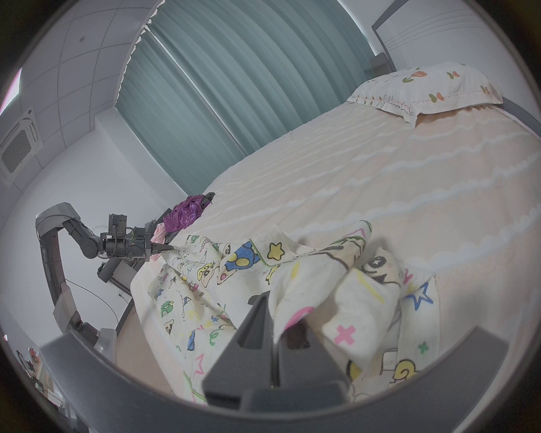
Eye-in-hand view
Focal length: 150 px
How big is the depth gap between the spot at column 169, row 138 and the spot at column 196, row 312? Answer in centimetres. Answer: 161.3
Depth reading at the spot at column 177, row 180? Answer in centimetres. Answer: 238.5
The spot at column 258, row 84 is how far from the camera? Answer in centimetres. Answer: 110.5
